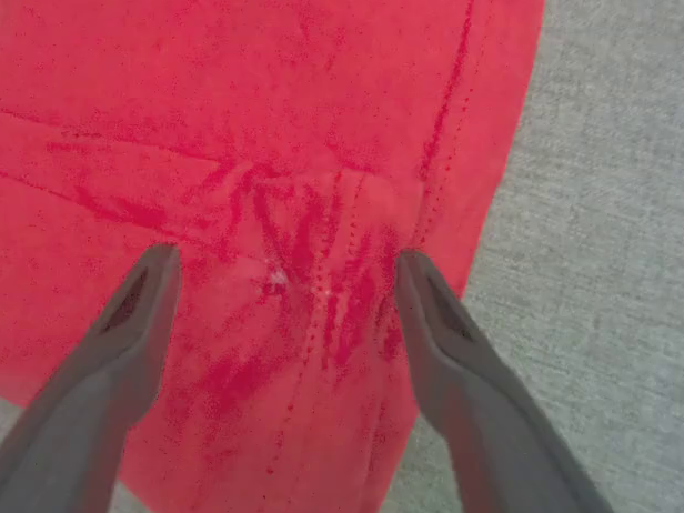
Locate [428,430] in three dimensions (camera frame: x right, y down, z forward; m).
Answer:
(0.018, 0.037, 0.124)

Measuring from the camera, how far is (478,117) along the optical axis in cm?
13.0

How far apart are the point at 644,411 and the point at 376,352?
54 mm

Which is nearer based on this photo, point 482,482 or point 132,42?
point 482,482

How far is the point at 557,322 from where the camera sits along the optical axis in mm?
125

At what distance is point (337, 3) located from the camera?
0.437 ft

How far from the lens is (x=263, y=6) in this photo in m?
0.134

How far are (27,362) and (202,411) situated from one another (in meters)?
0.046

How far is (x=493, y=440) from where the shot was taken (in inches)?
2.96

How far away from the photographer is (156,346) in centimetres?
8.7

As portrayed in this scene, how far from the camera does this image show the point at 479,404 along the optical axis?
79 mm

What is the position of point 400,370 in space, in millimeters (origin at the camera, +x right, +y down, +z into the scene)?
(12, 24, 122)

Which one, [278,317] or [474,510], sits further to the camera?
[278,317]

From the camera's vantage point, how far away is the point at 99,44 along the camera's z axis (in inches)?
5.41

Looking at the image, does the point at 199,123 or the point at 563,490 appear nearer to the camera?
the point at 563,490

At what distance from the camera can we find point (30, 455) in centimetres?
6.2

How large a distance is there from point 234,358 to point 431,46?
0.282ft

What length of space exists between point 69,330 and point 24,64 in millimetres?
74

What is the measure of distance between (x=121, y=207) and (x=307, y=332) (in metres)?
0.055

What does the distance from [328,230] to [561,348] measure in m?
0.054

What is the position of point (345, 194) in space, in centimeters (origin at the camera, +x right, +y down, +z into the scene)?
(0.1, -1.4, 12.2)
